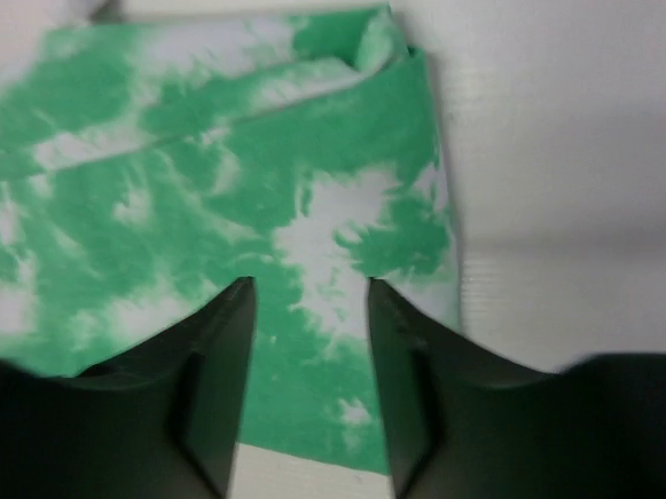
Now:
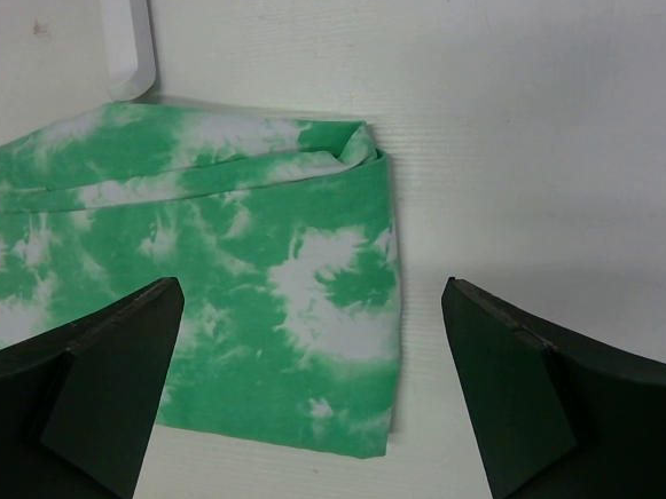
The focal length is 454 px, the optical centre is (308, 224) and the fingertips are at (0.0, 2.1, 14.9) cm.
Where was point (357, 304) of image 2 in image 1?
[396, 274]
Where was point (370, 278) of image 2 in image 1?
[411, 237]
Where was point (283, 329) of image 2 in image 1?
[301, 308]
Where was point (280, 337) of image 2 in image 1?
[297, 318]
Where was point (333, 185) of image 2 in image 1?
[343, 106]
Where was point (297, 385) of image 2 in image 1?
[323, 380]
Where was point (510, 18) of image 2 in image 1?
out of view
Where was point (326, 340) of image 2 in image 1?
[356, 322]
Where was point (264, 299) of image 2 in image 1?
[272, 271]
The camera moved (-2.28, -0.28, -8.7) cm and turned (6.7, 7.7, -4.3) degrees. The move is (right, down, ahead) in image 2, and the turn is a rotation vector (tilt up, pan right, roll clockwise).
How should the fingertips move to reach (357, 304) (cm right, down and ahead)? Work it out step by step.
Same point in image 1: (396, 274)
Lens distortion: small
Without the rotation = (396, 274) rotated by (-6.7, -7.7, 4.3) degrees = (329, 332)
Parallax in x = 329 - 357 = -28 px
Pixels from centre = 329 - 308 = 21 px
Depth = (focal length * move right - pixels from centre * move ahead) / parallax = (454 * (-2.28) - 21 * (-8.7)) / (-28) = (-1035.12 - (-182.7)) / (-28) = -852.42 / (-28) = 30.4 cm
Right of the camera = (x - centre x) * depth / focal length = (357 - 308) * 30.4 / 454 = 3.3 cm
Down from the camera = (y - centre y) * depth / focal length = (304 - 224) * 30.4 / 454 = 5.4 cm
From the fingertips = (right, down, depth) - fingertips = (3.3, 5.4, 30.4) - (0.0, 2.1, 14.9) = (3.3, 3.3, 15.5) cm
Would closing now pinch that exact spot? no
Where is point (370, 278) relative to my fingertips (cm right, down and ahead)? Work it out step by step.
Same point in image 1: (411, 237)
Lens distortion: small
Without the rotation = (411, 237) rotated by (-6.7, -7.7, 4.3) degrees = (346, 295)
Parallax in x = 346 - 370 = -24 px
Pixels from centre = 346 - 308 = 38 px
Depth = (focal length * move right - pixels from centre * move ahead) / parallax = (454 * (-2.28) - 38 * (-8.7)) / (-24) = (-1035.12 - (-330.6)) / (-24) = -704.52 / (-24) = 29.4 cm
Right of the camera = (x - centre x) * depth / focal length = (370 - 308) * 29.4 / 454 = 4.0 cm
Down from the camera = (y - centre y) * depth / focal length = (278 - 224) * 29.4 / 454 = 3.5 cm
From the fingertips = (right, down, depth) - fingertips = (4.0, 3.5, 29.4) - (0.0, 2.1, 14.9) = (4.0, 1.4, 14.5) cm
Would closing now pinch that exact spot? no
